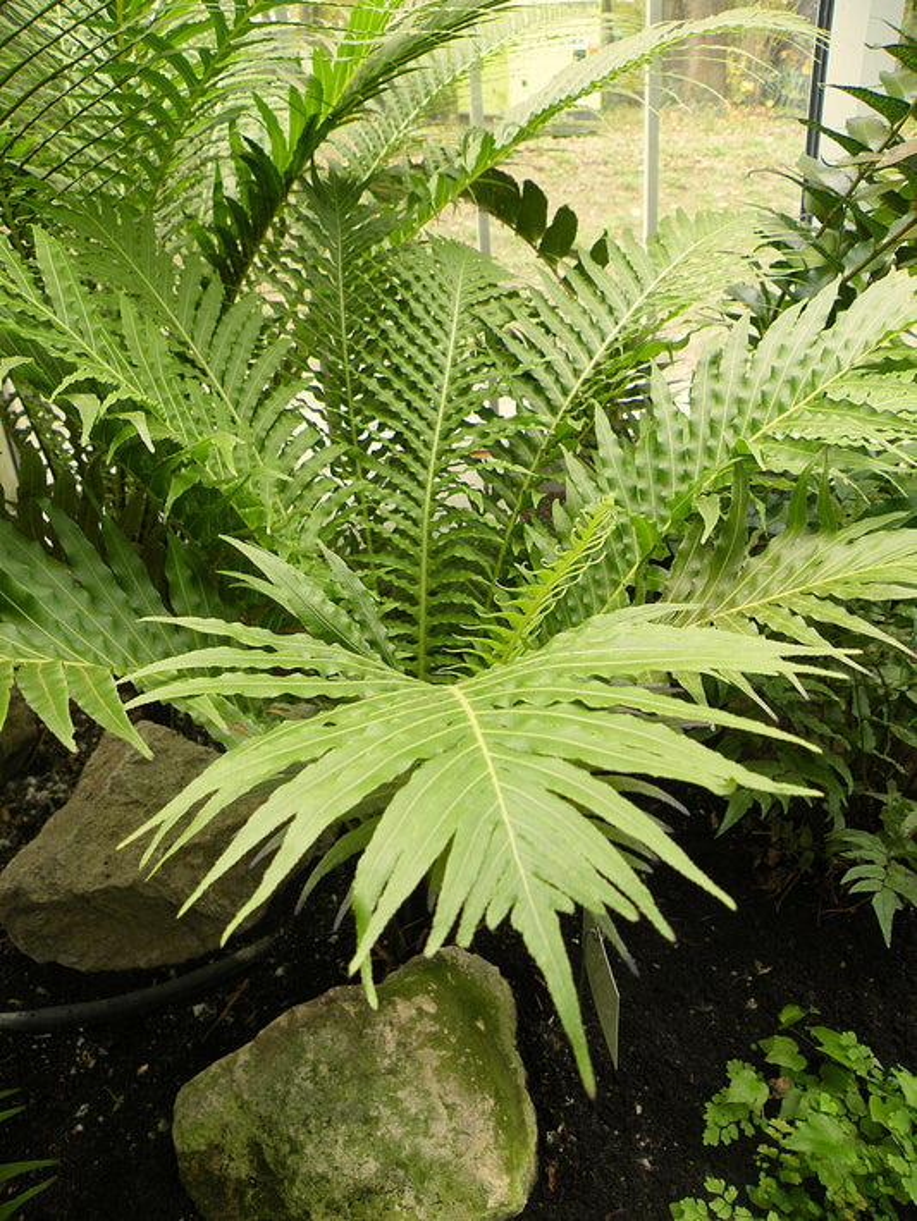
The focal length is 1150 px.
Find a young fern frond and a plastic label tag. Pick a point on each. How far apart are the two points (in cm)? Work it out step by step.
Young fern frond: pixel (470, 776), depth ≈ 62.8 cm
Plastic label tag: pixel (601, 984), depth ≈ 77.8 cm
Offset in the image plane ≈ 18.5 cm
Depth offset = 77.8 - 62.8 = 15.0 cm
Total distance = √(offset in the image plane² + depth offset²) = √(18.5² + 15.0²) = 23.8 cm
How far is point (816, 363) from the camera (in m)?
0.878
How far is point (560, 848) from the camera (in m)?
0.590
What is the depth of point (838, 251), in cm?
104.1
